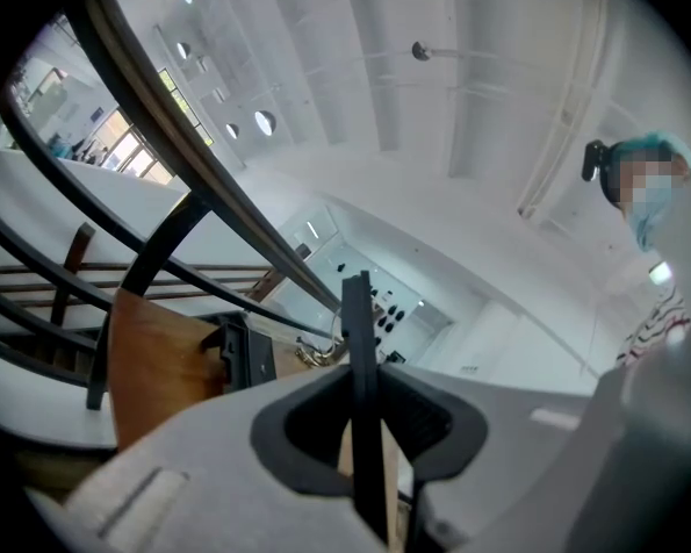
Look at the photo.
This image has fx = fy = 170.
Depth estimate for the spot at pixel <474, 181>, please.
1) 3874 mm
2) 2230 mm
2) 2230 mm
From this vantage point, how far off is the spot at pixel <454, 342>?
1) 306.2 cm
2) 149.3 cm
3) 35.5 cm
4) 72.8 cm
1) 306.2 cm
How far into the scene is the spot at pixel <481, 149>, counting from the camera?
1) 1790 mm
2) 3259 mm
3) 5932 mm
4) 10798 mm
1) 1790 mm
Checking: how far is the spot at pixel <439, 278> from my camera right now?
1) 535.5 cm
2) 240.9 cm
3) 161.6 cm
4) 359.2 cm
4) 359.2 cm
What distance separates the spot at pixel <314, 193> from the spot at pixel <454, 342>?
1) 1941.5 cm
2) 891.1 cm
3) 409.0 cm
3) 409.0 cm
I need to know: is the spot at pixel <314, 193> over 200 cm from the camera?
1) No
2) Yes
2) Yes
